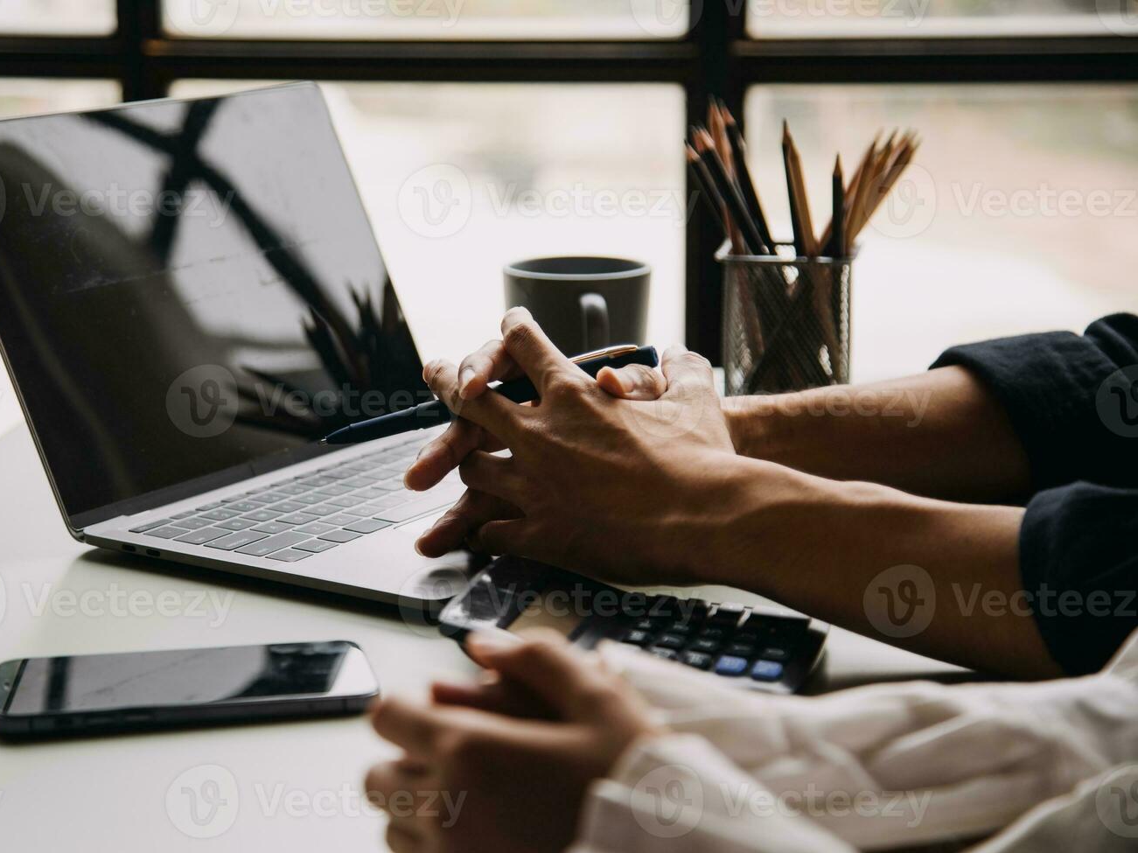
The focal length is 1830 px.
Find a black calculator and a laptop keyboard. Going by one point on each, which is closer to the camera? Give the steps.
Black calculator: at (645, 622), depth ≈ 73.9 cm
Laptop keyboard: at (306, 511), depth ≈ 87.5 cm
Comparison: 73.9 < 87.5
Answer: black calculator
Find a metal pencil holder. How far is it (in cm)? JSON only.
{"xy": [785, 320], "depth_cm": 103.5}
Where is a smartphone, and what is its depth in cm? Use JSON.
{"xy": [180, 689], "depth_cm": 70.9}
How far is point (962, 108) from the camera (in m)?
1.34
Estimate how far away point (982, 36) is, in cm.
130.4
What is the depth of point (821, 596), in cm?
75.9
